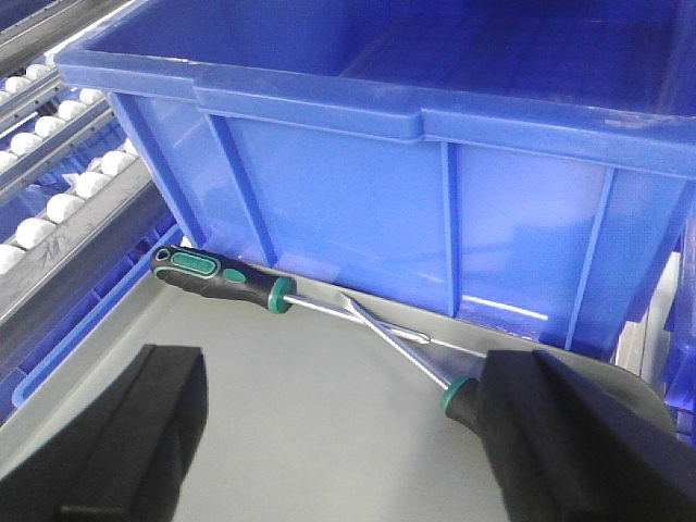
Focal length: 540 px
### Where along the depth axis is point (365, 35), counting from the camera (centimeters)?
61.3

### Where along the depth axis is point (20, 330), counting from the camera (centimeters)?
40.0

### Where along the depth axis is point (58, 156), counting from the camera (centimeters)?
63.7

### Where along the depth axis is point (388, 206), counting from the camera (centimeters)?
29.1

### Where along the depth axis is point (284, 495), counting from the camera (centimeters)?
28.8

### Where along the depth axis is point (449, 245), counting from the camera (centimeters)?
28.3

